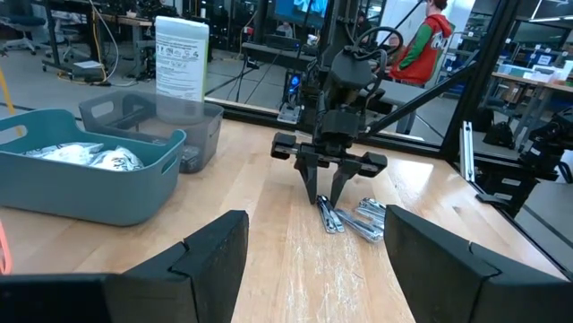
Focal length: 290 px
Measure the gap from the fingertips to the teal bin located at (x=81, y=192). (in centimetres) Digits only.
29.0
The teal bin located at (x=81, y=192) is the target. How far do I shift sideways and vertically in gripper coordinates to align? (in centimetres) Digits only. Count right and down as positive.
-22.4, 7.2
